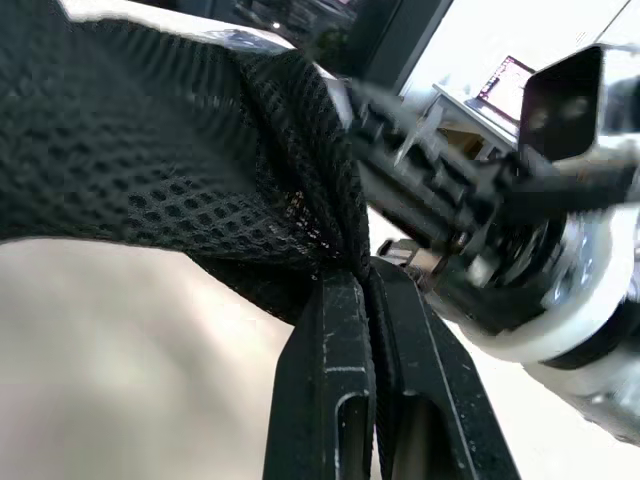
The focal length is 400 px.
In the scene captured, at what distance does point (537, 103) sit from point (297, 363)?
0.424 feet

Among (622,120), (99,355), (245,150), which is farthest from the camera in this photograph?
(99,355)

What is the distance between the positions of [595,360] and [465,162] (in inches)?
3.03

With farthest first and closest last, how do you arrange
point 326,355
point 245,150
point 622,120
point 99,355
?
point 99,355 > point 622,120 > point 245,150 > point 326,355

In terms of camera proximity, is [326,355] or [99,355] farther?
[99,355]

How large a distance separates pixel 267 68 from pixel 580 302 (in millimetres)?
106

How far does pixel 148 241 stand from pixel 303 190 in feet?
0.111

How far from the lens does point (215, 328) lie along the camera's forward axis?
219 millimetres

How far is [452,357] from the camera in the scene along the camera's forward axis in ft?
0.210

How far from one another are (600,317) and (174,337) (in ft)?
0.597

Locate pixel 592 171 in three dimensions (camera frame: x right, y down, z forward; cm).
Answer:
(8.0, -2.1, 11.6)

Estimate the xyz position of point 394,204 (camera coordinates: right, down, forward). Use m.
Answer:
(0.021, -0.011, 0.111)

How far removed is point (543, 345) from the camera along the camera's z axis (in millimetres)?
114

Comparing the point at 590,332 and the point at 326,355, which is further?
the point at 590,332

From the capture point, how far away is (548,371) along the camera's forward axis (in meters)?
0.135

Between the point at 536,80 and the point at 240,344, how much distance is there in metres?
0.183

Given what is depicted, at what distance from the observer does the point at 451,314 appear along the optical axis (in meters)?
0.127

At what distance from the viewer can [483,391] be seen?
2.38 inches

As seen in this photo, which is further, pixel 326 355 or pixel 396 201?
pixel 396 201

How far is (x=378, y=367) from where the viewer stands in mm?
65

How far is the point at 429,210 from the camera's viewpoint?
113 mm

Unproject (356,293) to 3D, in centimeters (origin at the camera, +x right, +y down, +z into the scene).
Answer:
(0.7, 1.0, 7.5)

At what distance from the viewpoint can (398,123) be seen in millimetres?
105
